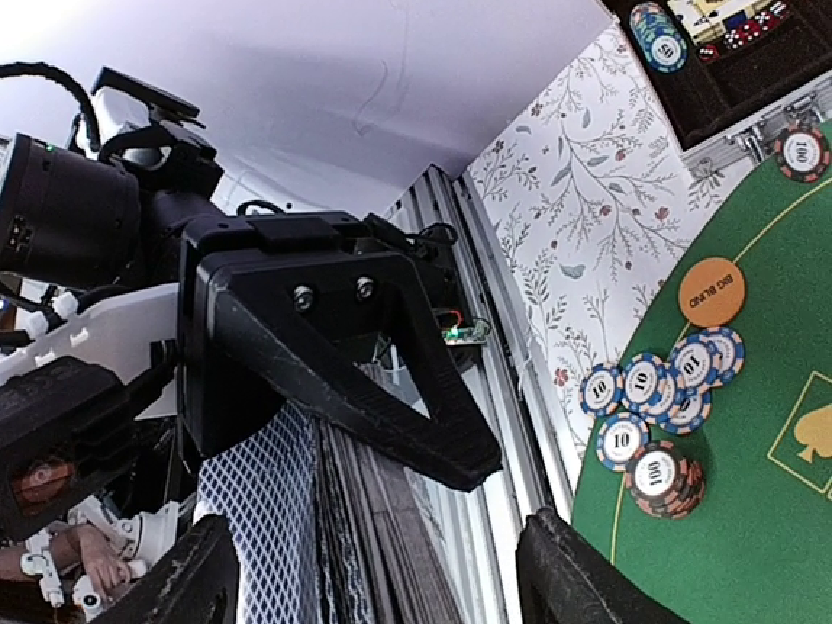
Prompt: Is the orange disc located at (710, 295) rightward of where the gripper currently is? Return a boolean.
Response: True

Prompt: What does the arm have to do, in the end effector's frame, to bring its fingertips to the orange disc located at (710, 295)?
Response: Right: 22.1 cm, down: 3.4 cm, forward: 17.8 cm

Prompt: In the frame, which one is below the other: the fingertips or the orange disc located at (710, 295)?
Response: The fingertips

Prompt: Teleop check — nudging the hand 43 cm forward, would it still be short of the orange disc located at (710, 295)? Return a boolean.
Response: False

